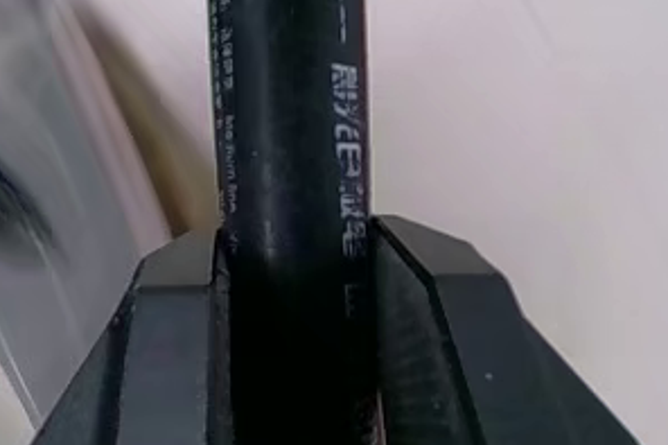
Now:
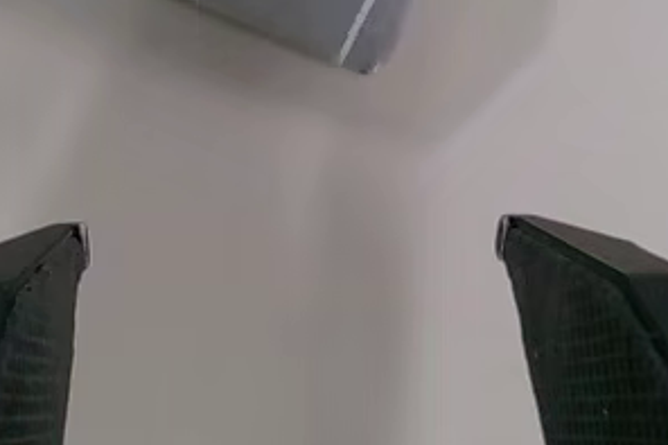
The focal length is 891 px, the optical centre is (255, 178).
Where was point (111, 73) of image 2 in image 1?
out of view
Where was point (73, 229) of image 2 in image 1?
on the gripper
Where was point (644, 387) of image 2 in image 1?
on the gripper
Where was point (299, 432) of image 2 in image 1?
out of view
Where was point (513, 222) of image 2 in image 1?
on the gripper
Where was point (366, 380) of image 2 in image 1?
out of view
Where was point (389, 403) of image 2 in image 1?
out of view
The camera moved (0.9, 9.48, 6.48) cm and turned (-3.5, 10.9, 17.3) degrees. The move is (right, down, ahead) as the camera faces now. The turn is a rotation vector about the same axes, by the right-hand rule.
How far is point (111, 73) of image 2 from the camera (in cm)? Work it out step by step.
In image 1: out of view, so can't triangulate
Estimated depth ≈ 20.1 cm
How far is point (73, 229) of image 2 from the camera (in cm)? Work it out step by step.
In image 1: it moves with the camera, so can't triangulate
Estimated depth ≈ 9.9 cm
